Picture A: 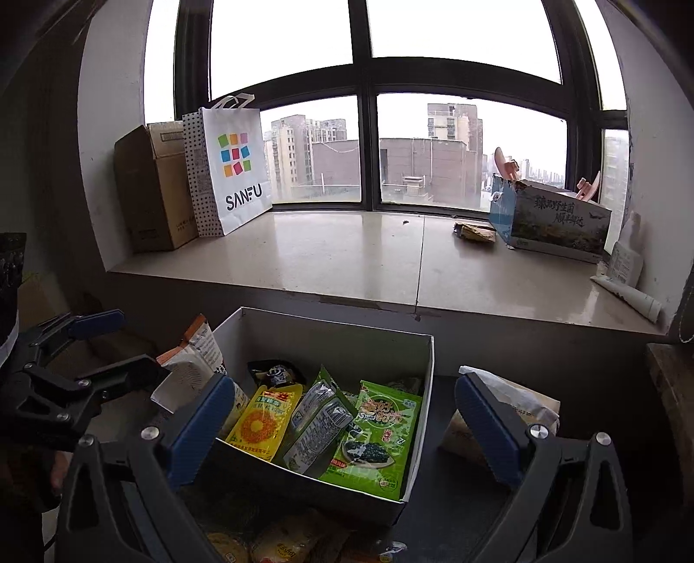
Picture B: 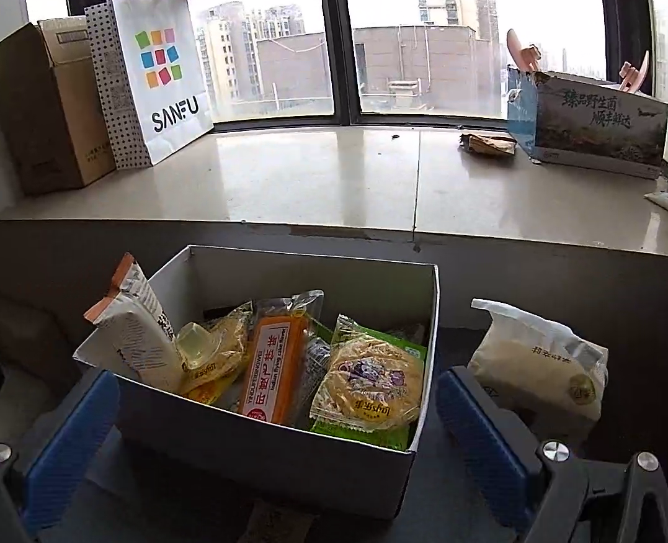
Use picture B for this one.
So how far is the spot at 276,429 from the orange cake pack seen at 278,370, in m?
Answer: 0.098 metres
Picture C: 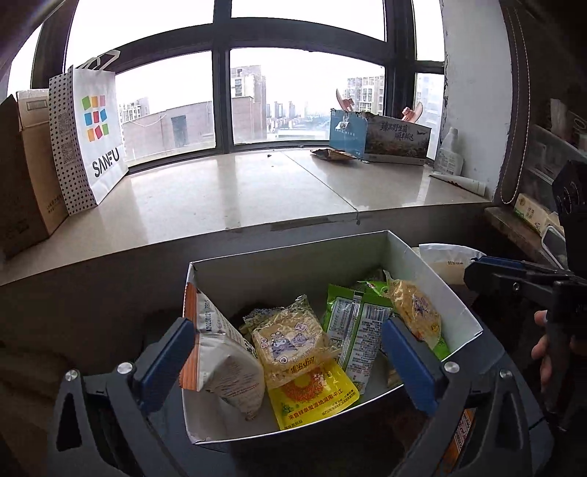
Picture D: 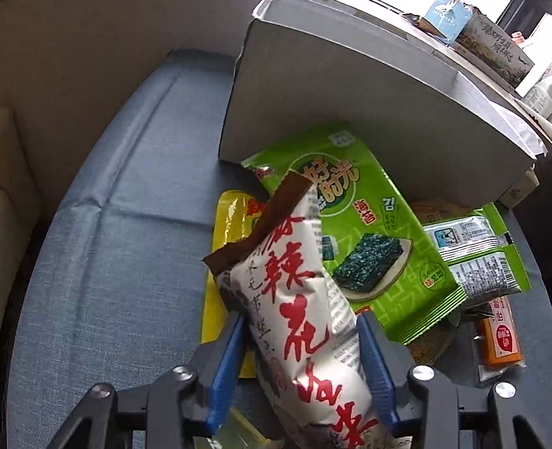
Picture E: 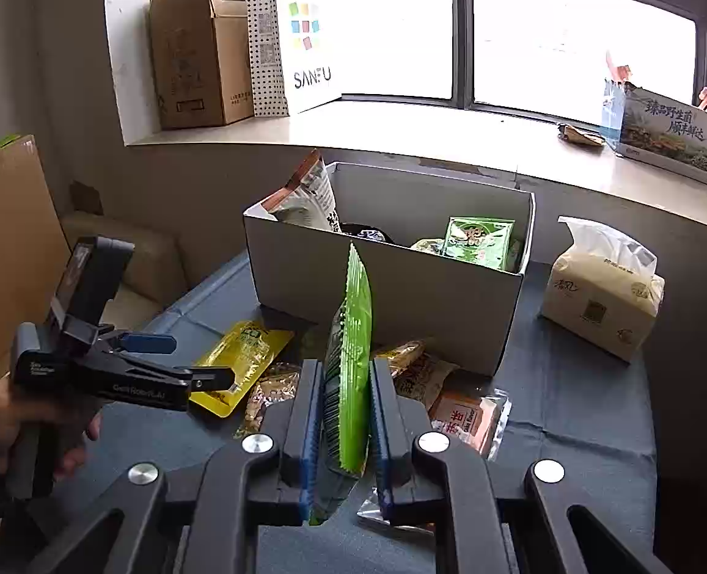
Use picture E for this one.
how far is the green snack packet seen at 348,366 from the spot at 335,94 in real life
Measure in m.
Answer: 1.103 metres
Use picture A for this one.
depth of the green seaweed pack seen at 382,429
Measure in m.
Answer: 0.255 metres
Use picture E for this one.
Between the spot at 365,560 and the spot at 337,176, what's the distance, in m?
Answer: 0.481 metres
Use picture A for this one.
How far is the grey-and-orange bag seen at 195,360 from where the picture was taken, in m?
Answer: 0.259 metres
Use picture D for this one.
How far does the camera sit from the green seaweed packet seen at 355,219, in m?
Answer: 0.159 metres
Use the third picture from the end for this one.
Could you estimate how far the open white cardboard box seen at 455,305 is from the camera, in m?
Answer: 0.204 metres
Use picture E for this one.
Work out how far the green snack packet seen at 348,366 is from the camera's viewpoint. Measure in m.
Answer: 0.107 metres
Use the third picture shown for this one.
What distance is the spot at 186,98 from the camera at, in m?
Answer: 0.585 metres
